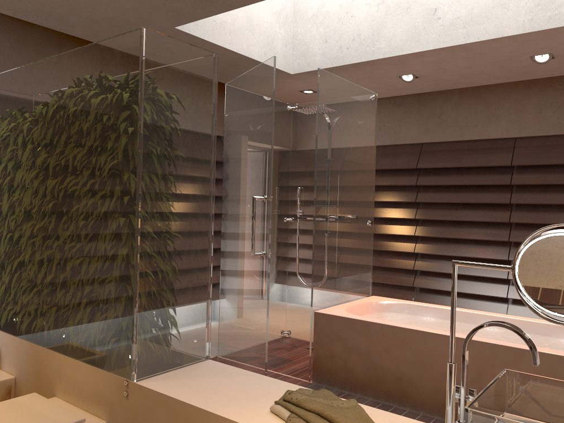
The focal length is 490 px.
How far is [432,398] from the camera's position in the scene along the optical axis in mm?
2935

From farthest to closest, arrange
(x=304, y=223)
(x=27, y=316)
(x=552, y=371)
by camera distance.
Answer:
(x=304, y=223) → (x=552, y=371) → (x=27, y=316)

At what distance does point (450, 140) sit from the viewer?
212 inches

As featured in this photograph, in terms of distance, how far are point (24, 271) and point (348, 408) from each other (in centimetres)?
152

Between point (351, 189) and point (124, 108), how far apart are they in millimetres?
2401

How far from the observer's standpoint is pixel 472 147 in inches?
207

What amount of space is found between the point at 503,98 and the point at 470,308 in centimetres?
219

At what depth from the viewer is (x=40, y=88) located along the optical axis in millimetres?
2079

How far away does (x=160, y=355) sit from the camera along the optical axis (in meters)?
1.75

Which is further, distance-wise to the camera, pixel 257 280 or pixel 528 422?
pixel 257 280

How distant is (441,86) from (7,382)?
14.7 feet

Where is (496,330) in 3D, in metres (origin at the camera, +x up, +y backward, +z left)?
(-0.82, -3.39, -1.47)

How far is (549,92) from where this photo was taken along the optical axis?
15.7ft

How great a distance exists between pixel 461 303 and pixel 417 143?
183 cm

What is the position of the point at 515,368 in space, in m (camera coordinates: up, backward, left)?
(-0.85, -2.66, -1.26)

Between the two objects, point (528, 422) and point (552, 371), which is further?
point (552, 371)

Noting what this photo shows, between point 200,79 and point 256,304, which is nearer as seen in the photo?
point 200,79

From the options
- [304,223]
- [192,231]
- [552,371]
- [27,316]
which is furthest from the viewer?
[304,223]

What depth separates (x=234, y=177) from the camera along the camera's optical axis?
3.76 meters

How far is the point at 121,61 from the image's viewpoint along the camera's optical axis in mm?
1733

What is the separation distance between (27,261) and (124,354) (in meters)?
0.75

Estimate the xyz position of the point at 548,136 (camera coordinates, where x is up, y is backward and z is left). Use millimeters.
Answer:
(741, -4872, -2621)

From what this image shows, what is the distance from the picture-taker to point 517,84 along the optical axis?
196 inches
